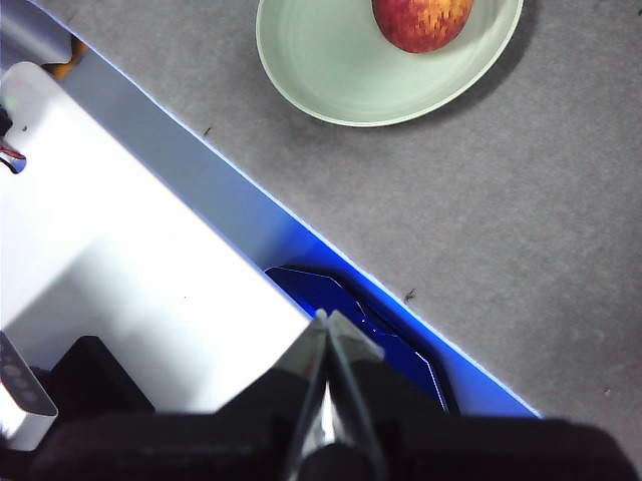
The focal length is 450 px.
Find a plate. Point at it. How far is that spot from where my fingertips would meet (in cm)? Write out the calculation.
Where the fingertips would meet: pixel (328, 326), depth ≈ 13.4 cm
Plate: pixel (351, 70), depth ≈ 36.1 cm
Ahead = object depth - fingertip depth = 36.1 - 13.4 = 22.7 cm
Right of the fingertips ≈ 1.8 cm
Down from the fingertips ≈ -16.0 cm
Distance = sqrt(ahead^2 + right^2 + down^2) = sqrt(22.7^2 + 1.8^2 + (-16.0)^2) = 27.8 cm
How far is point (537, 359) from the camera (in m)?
0.282
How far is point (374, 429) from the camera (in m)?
0.074
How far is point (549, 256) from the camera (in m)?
0.292
